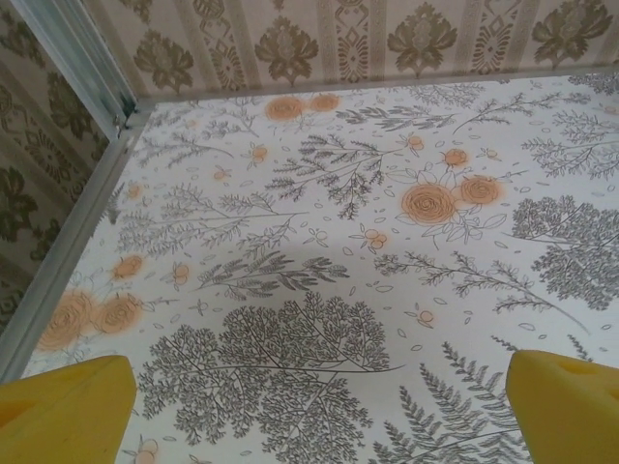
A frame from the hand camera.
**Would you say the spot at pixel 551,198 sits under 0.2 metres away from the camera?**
No

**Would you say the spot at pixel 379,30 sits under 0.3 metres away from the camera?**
No

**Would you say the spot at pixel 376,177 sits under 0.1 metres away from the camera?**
No

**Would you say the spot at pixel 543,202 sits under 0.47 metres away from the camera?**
Yes

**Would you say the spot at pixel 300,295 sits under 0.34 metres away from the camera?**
Yes

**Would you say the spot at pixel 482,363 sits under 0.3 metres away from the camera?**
Yes

